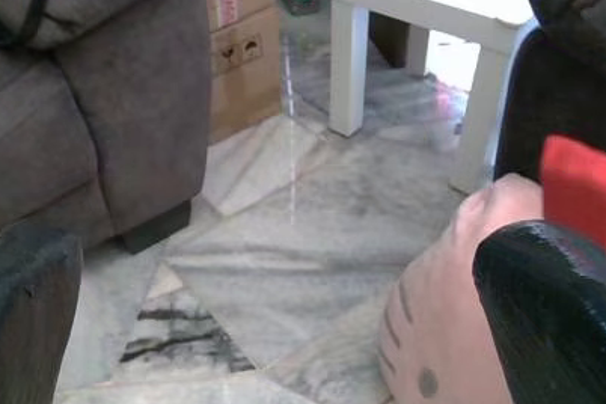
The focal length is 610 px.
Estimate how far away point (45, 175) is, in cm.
81.4
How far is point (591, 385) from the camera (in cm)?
6.9
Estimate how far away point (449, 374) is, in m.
0.677
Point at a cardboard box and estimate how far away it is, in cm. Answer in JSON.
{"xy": [246, 50], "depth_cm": 118.4}
